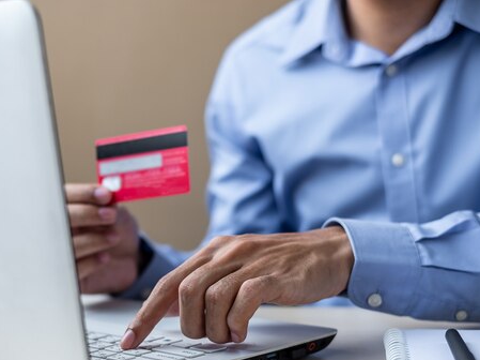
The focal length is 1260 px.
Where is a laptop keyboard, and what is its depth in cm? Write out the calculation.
Position in the image: (142, 355)
Endpoints: (91, 357), (226, 347)
Size in the image = sqrt((226 - 91)^2 + (357 - 347)^2) = 135 px
Real size: about 11.3 cm
Distance = focal length * real size / size in the image = 1260 * 11.3 / 135 = 105.5 cm
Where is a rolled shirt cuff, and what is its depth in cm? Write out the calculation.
Position in the image: (382, 266)
Endpoints: (364, 221), (402, 314)
Size in the image = sqrt((402 - 364)^2 + (314 - 221)^2) = 100 px
Real size: about 9.6 cm
Distance = focal length * real size / size in the image = 1260 * 9.6 / 100 = 121.0 cm
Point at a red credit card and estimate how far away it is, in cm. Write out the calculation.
Position in the image: (144, 164)
Endpoints: (97, 169), (187, 159)
Size in the image = sqrt((187 - 97)^2 + (169 - 159)^2) = 91 px
Real size: about 9.2 cm
Distance = focal length * real size / size in the image = 1260 * 9.2 / 91 = 127.4 cm
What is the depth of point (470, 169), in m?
1.505
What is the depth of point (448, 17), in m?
1.484
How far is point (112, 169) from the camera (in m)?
1.333
